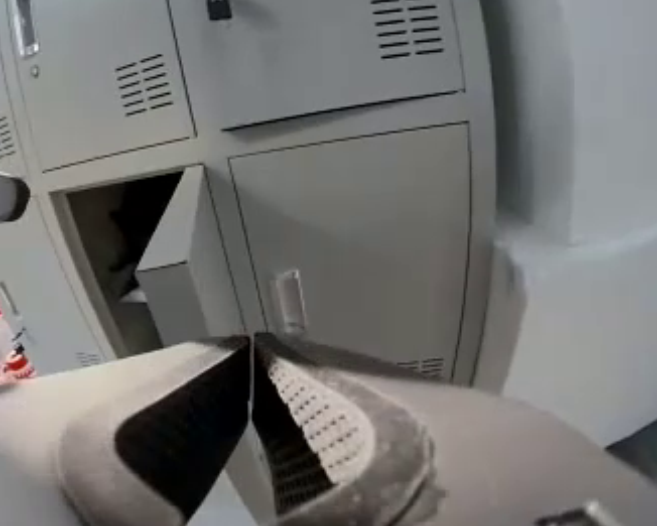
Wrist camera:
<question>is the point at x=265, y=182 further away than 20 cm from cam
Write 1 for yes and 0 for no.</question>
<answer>1</answer>
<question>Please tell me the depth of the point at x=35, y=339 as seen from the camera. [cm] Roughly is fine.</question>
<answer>48</answer>
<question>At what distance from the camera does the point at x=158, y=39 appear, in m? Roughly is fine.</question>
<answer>0.23</answer>
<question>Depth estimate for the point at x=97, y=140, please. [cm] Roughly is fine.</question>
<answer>28</answer>
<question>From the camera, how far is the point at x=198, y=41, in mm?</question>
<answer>236</answer>
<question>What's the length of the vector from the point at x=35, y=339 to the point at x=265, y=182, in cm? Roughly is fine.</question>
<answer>63</answer>
